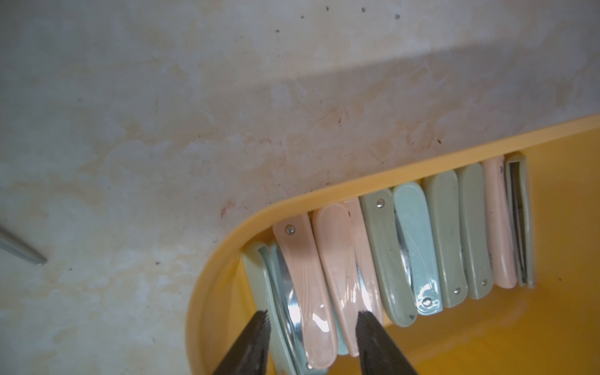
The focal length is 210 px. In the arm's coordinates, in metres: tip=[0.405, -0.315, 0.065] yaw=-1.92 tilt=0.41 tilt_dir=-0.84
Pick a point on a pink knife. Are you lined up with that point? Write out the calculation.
Pink knife: pixel (309, 276)
Where the gripper would land: (296, 286)
Error right in the picture ~ 0.008 m
Error up in the picture ~ 0.004 m
Picture right, in the arm's axes = (cos(yaw), sin(yaw)) = (cos(-1.92), sin(-1.92)) = (-0.342, -0.940)
Picture up, in the arm's axes = (-sin(yaw), cos(yaw)) = (0.940, -0.342)
Move = error right * picture right + error up * picture up = 0.008 * (-0.342, -0.940) + 0.004 * (0.940, -0.342) = (0.001, -0.009) m
Goal = tip + move = (0.405, -0.315) + (0.001, -0.009) = (0.406, -0.324) m
Distance to move = sqrt(0.001**2 + (-0.009)**2) = 0.009 m
Lined up (within 0.02 m)? 0.009 < 0.02, so yes
